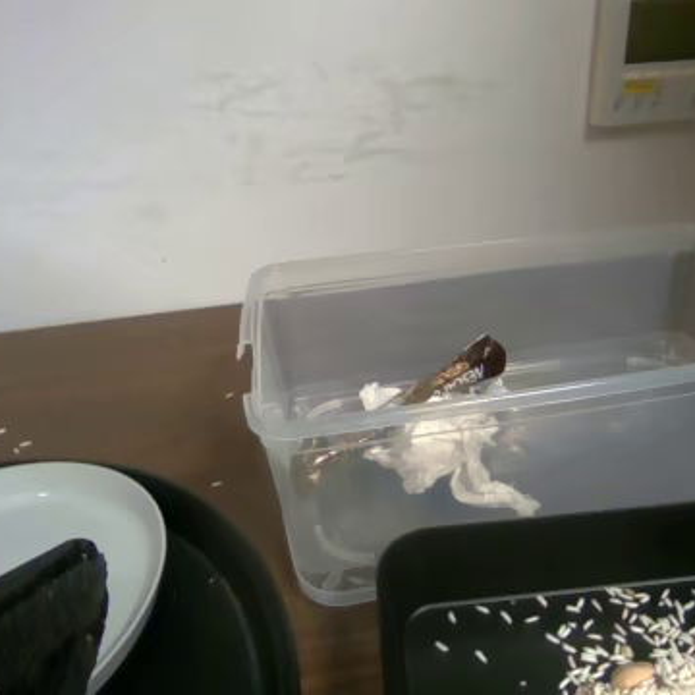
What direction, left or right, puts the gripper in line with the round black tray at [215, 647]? left
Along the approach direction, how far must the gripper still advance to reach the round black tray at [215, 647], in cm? 12.6
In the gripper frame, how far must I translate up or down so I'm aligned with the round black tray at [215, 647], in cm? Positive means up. -16.8
